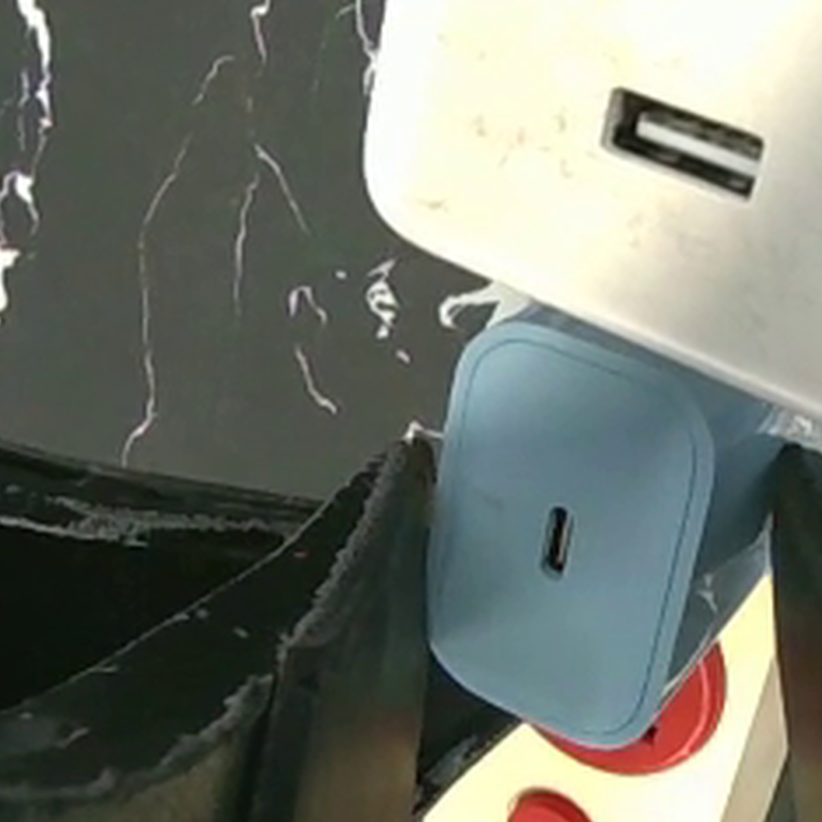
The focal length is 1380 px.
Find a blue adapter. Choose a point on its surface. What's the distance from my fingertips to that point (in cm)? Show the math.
Where the fingertips would meet: pixel (602, 484), depth ~ 14.9 cm
Blue adapter: pixel (589, 540), depth ~ 13.1 cm
Ahead = object depth - fingertip depth = 13.1 - 14.9 = -1.8 cm
Right of the fingertips ~ -0.1 cm
Down from the fingertips ~ 0.3 cm
Straight-line distance = sqrt(ahead**2 + right**2 + down**2) = sqrt((-1.8)**2 + (-0.1)**2 + 0.3**2) = 1.8 cm
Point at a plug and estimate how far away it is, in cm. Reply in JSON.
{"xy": [781, 152], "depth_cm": 9.4}
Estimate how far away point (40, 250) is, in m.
0.271
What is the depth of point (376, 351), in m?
0.235
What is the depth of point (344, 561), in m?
0.109
